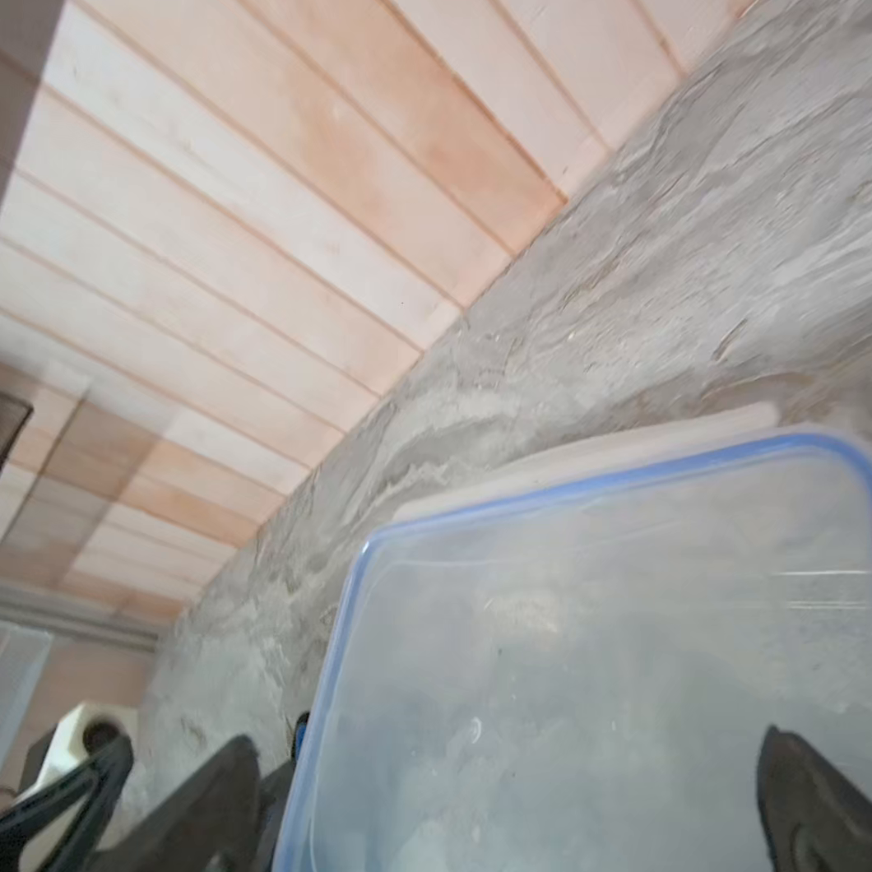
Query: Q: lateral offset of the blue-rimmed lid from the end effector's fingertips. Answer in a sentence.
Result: That's 1 inch to the right.
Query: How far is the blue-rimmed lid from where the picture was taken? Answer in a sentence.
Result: It's about 11 inches away.
